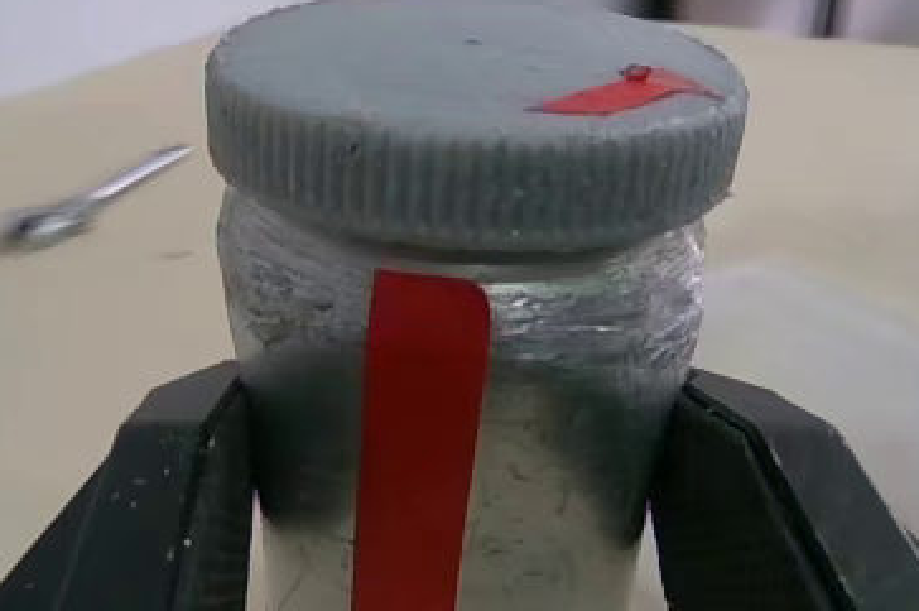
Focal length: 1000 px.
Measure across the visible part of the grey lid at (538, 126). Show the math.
Actual size ≈ 4.0 cm
Edge pixels: (208, 103), (737, 140)
Size in pixels = √((737 − 208)² + (140 − 103)²) = 530 px
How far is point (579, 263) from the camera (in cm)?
7.2
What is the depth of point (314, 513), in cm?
8.7
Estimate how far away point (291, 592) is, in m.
0.094
